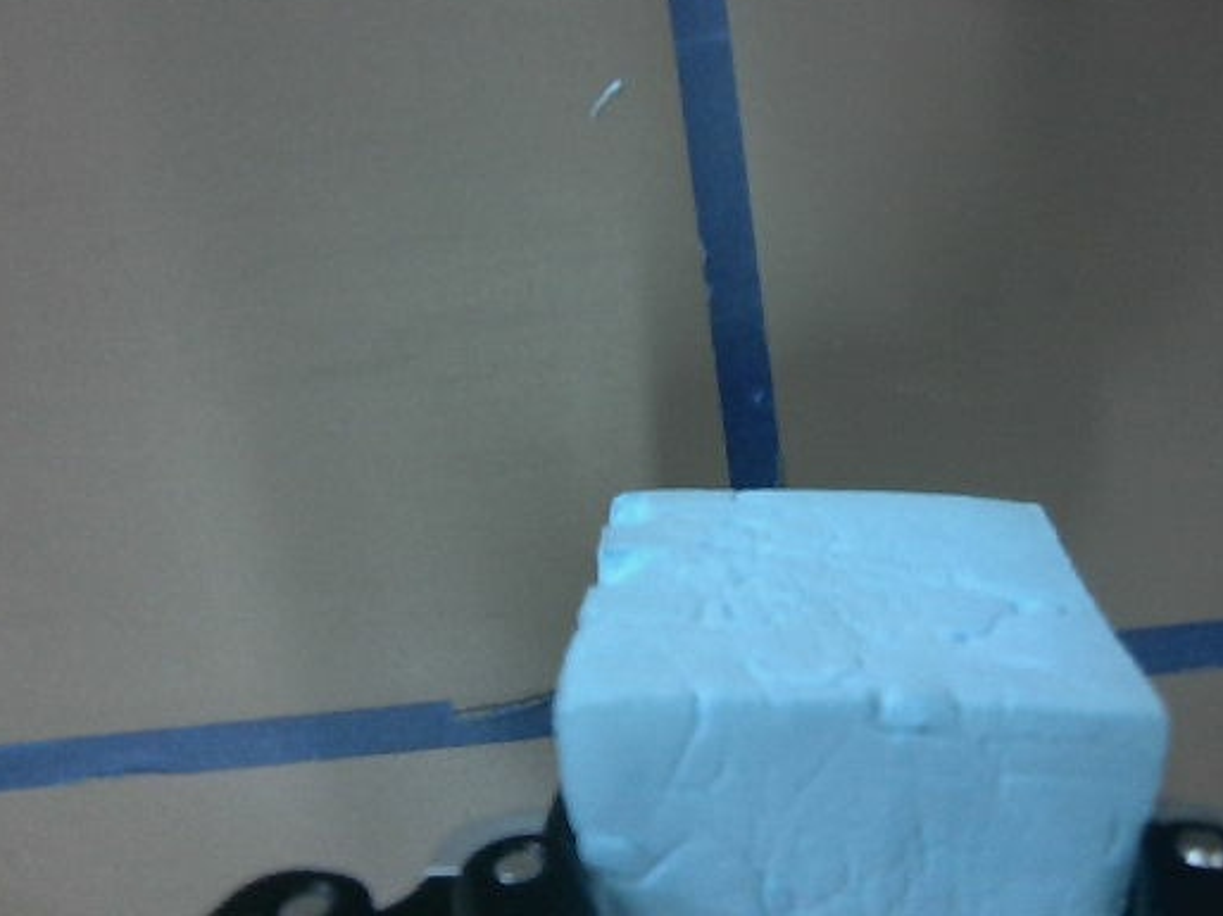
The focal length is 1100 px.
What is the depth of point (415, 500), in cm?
20.8
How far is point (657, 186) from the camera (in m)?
0.196
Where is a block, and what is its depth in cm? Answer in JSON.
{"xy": [841, 703], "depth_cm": 10.8}
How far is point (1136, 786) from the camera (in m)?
0.108
